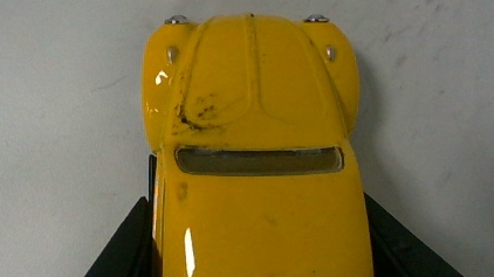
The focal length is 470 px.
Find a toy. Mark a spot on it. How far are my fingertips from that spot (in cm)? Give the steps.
Where the fingertips would meet: at (227, 211), depth: about 10.0 cm
Toy: at (254, 172), depth: about 8.3 cm
Ahead = object depth - fingertip depth = 8.3 - 10.0 = -1.7 cm
Right of the fingertips: about 0.3 cm
Down from the fingertips: about -1.1 cm
Total distance = sqrt(ahead^2 + right^2 + down^2) = sqrt((-1.7)^2 + 0.3^2 + (-1.1)^2) = 2.0 cm
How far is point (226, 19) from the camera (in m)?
0.100
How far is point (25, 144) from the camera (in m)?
0.117
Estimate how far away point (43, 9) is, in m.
0.126
